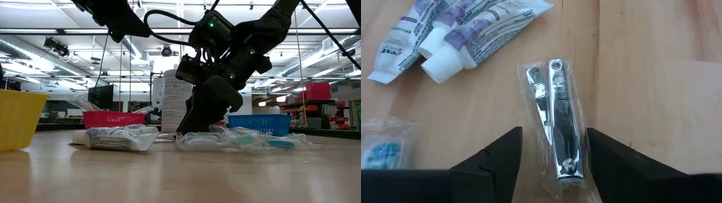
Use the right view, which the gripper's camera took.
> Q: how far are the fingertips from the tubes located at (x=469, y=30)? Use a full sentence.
The Euclidean distance from the gripper fingertips to the tubes located at (x=469, y=30) is 82 millimeters.
